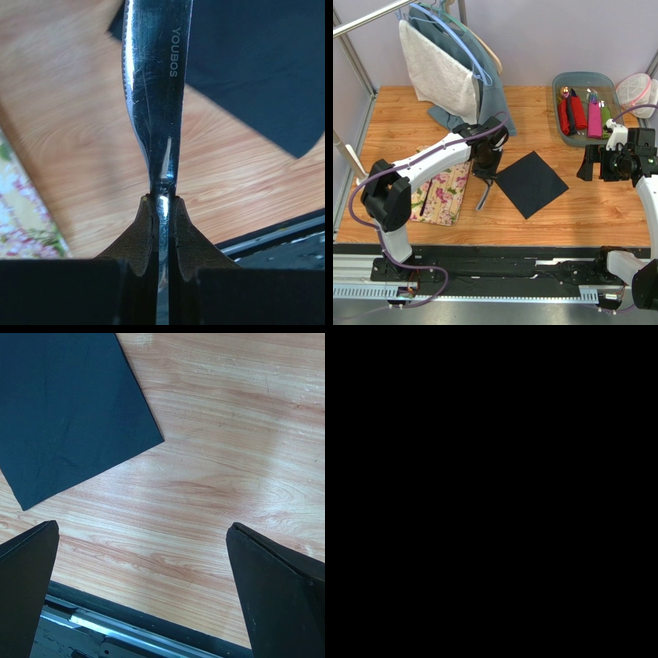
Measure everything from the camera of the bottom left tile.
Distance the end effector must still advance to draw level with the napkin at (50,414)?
19.0 cm along the approach axis.
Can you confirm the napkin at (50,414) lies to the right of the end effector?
nope
